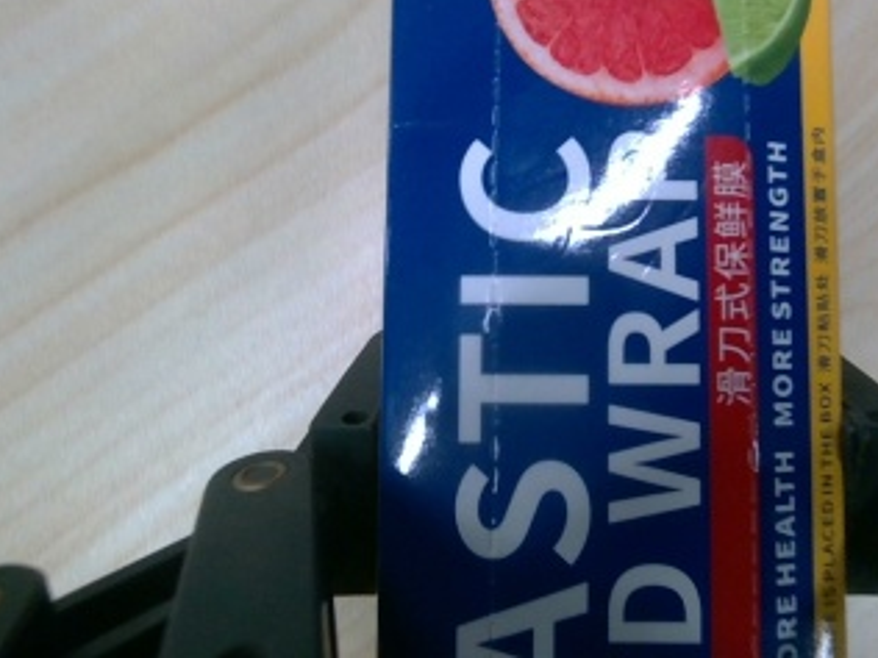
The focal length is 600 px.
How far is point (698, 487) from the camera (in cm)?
6.6
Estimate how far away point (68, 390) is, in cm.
10.7
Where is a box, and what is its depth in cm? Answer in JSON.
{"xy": [612, 481], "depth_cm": 6.6}
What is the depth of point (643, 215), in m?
0.066
